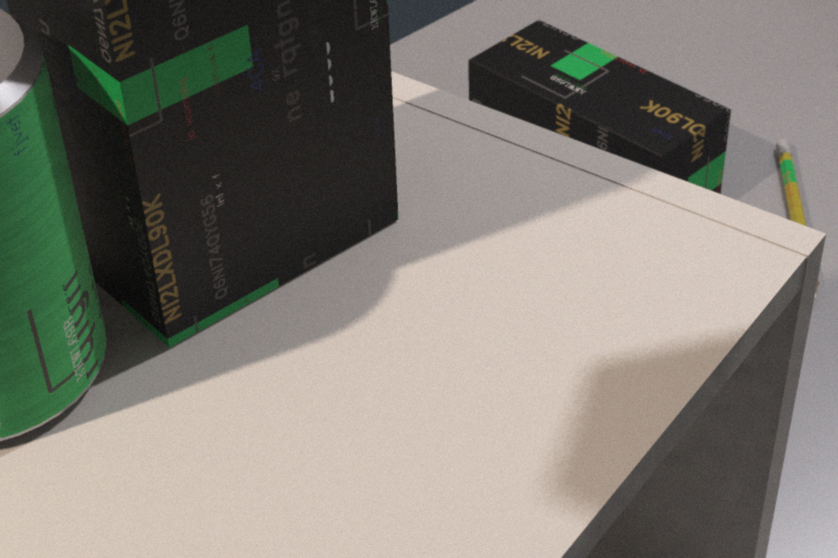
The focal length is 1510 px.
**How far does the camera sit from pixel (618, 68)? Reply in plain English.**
The distance from the camera to pixel (618, 68) is 84.6 cm.

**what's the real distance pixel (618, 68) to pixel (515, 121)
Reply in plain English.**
The Euclidean distance from pixel (618, 68) to pixel (515, 121) measures 31.2 cm.

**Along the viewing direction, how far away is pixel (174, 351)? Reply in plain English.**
Measured from the camera, pixel (174, 351) is 46.3 cm away.

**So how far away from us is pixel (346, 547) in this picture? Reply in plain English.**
Measured from the camera, pixel (346, 547) is 40.3 cm away.

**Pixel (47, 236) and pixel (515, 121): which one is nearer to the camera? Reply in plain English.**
Of pixel (47, 236) and pixel (515, 121), the camera is closer to pixel (47, 236).

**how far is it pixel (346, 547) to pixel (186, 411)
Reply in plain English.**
In the real scene, pixel (346, 547) and pixel (186, 411) are separated by 7.1 cm, point to point.

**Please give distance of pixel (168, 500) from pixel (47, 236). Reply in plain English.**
The Euclidean distance from pixel (168, 500) to pixel (47, 236) measures 8.0 cm.

